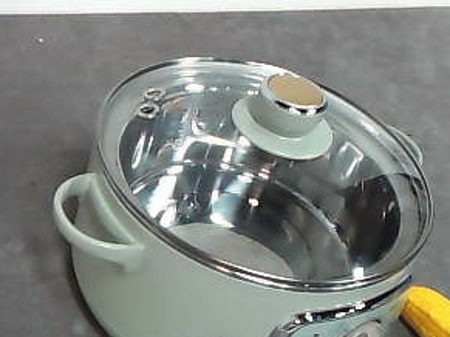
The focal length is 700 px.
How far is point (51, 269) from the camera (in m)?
0.55
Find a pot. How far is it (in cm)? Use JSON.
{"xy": [254, 214], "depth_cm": 60.1}
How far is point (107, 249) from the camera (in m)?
0.41
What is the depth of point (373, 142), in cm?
54.9
